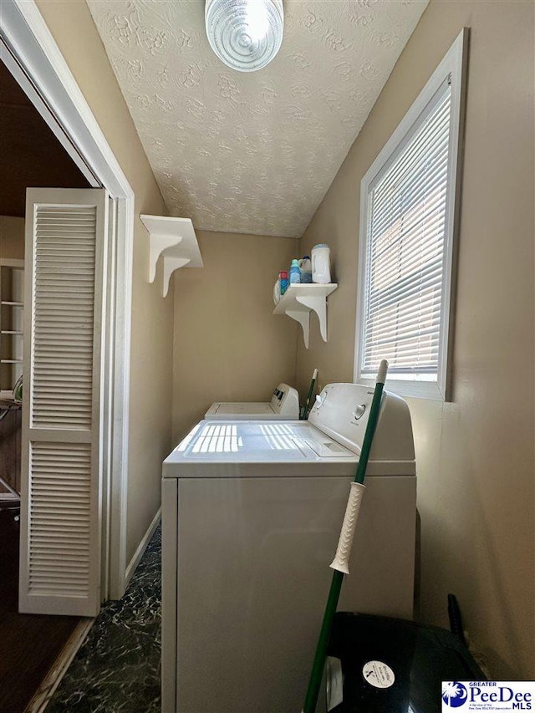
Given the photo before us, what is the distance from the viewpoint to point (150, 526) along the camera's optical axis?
214cm

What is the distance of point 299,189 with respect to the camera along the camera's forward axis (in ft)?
7.13

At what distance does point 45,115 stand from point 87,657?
2000mm

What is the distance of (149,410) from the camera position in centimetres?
208

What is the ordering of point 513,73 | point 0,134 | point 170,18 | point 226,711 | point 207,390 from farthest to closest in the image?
point 207,390 → point 0,134 → point 170,18 → point 226,711 → point 513,73

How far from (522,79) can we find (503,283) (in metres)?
0.44

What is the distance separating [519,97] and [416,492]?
3.49ft

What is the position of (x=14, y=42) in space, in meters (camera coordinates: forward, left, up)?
(0.80, 0.63, 0.79)

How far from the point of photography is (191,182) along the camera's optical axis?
7.00 feet

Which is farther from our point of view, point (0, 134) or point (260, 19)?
point (0, 134)

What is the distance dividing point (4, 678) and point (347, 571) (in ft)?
4.73

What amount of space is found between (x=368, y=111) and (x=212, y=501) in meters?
1.75

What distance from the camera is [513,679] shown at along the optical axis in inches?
27.1

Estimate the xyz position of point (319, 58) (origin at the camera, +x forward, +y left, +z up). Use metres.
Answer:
(1.22, -0.20, 1.14)

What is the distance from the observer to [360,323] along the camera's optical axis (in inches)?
61.3

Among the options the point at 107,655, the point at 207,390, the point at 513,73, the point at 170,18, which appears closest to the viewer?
the point at 513,73

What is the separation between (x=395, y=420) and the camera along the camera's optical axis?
36.1 inches

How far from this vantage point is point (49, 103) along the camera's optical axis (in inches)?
38.7

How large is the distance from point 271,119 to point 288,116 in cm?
9

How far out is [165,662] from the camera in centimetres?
87

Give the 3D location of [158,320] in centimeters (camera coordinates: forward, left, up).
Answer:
(229, 78, 26)

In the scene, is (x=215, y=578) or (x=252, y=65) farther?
(x=252, y=65)

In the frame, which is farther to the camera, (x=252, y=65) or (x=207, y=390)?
(x=207, y=390)
